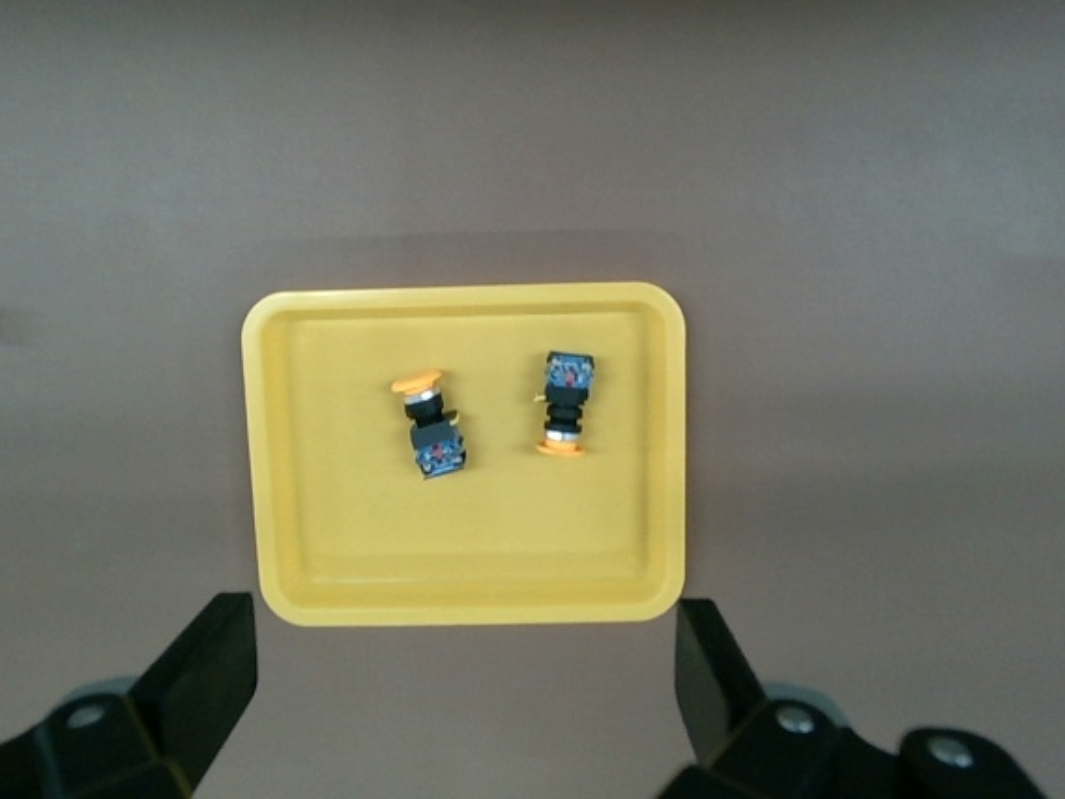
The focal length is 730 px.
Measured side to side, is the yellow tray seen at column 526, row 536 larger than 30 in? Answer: No.
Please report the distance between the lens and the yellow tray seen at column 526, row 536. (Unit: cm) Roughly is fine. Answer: 59
